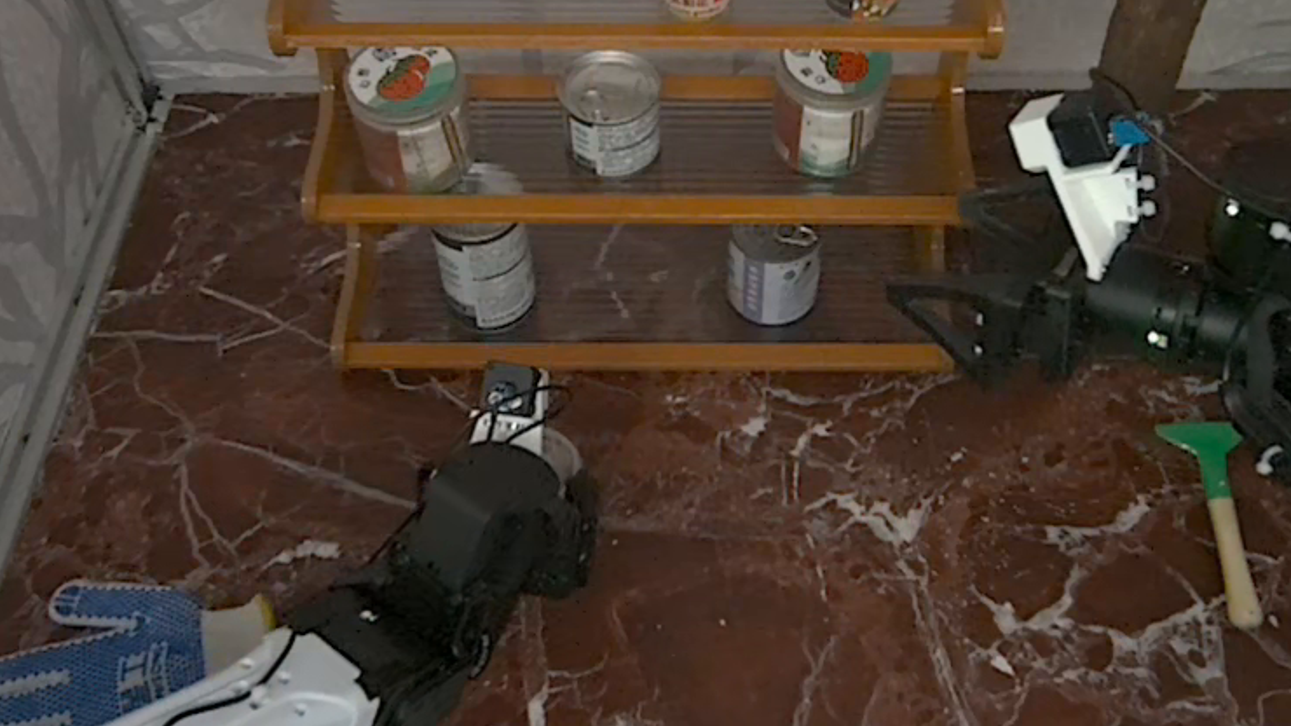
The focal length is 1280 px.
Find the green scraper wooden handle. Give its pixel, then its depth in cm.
(1243, 597), 89.7 cm
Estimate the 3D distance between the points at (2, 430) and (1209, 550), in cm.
95.1
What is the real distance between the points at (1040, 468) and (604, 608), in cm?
34.6
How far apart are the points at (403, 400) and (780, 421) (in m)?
0.299
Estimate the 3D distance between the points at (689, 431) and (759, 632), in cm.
16.3
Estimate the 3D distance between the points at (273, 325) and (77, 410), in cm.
15.9
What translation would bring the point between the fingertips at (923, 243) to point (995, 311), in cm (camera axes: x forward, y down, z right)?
-9.6, 3.0, 1.8
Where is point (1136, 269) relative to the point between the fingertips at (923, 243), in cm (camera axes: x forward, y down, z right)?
-7.8, 1.0, 9.5
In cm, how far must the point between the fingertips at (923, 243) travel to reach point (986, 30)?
18.7
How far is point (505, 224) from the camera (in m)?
0.958
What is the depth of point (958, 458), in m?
0.983
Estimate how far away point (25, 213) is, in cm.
110.1
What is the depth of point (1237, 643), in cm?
89.0
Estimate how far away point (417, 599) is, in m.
0.669
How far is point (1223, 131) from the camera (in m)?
1.200
